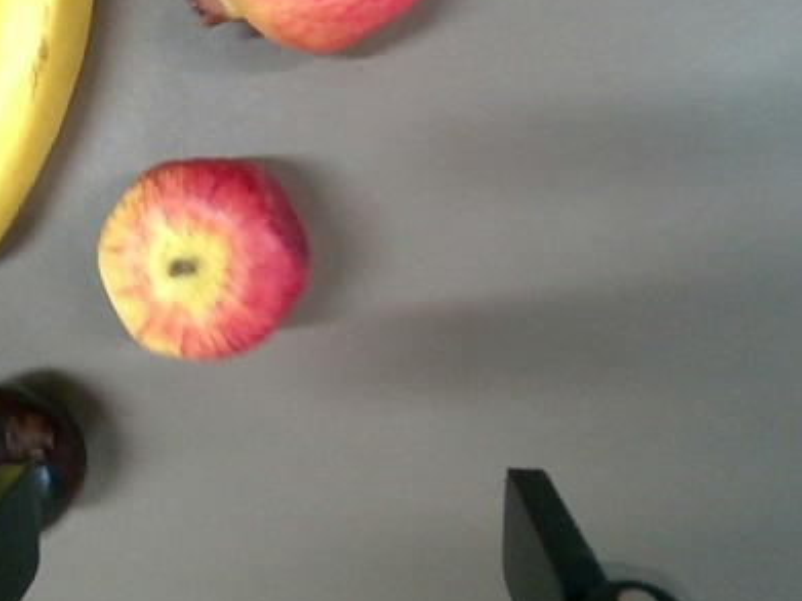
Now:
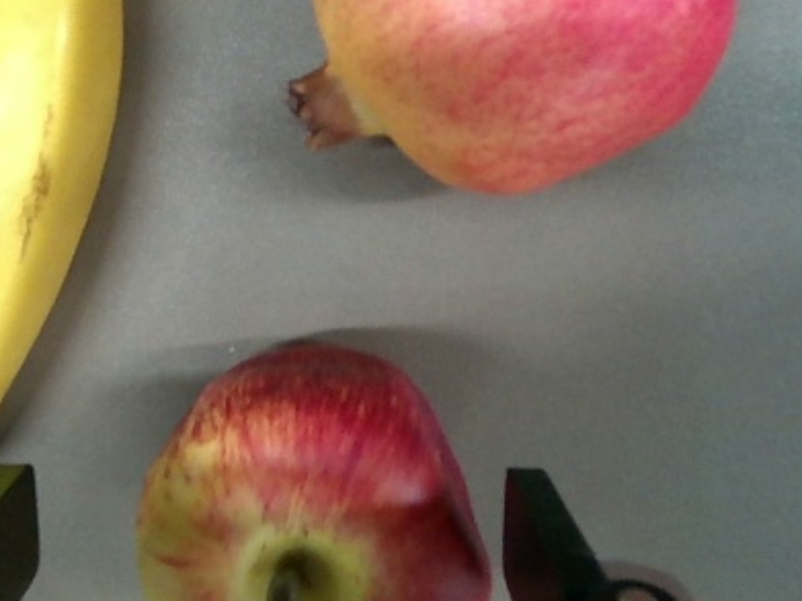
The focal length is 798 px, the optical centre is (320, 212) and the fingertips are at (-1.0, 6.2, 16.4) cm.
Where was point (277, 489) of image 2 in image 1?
[173, 208]
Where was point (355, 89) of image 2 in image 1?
out of view
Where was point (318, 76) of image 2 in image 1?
out of view
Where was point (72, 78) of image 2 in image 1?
out of view
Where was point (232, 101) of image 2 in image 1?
[165, 11]
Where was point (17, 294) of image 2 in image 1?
[30, 122]
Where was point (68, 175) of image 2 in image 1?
[60, 49]
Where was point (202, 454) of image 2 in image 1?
[132, 192]
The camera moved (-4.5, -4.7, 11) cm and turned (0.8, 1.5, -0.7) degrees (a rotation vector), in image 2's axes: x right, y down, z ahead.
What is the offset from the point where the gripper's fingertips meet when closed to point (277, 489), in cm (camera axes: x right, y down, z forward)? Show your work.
Same point in image 1: (173, 208)
Lens distortion: small
Corrected for the turn = (173, 208) rotated by (-0.8, -1.5, 0.7) degrees = (151, 217)
Parallax in y = 217 - 489 = -272 px
Pixels from centre = 217 - 212 = 5 px
Depth = (focal length · move down - pixels from centre · move ahead) / parallax = (798 · (-4.7) - 5 · 11) / (-272) = (-3750.6 - 55) / (-272) = -3805.6 / (-272) = 14.0 cm
Right of the camera = (x - centre x) · depth / focal length = (277 - 320) · 14.0 / 798 = -0.8 cm
Down from the camera = (y - centre y) · depth / focal length = (489 - 212) · 14.0 / 798 = 4.9 cm
From the fingertips = (right, down, depth) - fingertips = (-0.8, 4.9, 14.0) - (-1.0, 6.2, 16.4) = (0.2, -1.3, -2.4) cm
Between the fingers? maybe
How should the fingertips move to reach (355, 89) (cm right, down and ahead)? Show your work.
Same point in image 1: out of view, so can't triangulate
Depth ≈ 14.6 cm
Right of the camera = (x - centre x) · depth / focal length = (355 - 320) · 14.6 / 798 = 0.6 cm
Down from the camera = (y - centre y) · depth / focal length = (89 - 212) · 14.6 / 798 = -2.3 cm
From the fingertips = (right, down, depth) - fingertips = (0.6, -2.3, 14.6) - (-1.0, 6.2, 16.4) = (1.6, -8.5, -1.8) cm
Between the fingers? no
